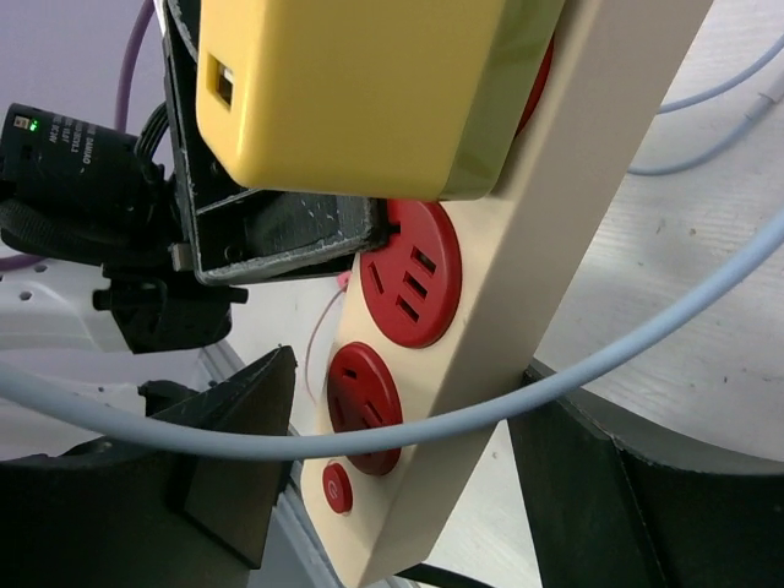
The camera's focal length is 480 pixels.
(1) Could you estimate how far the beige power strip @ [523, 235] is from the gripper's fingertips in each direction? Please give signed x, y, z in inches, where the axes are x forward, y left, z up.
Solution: (-2.3, -1.0, 1.2)
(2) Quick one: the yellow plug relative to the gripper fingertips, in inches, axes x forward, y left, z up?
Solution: (-3.4, 0.1, 1.8)
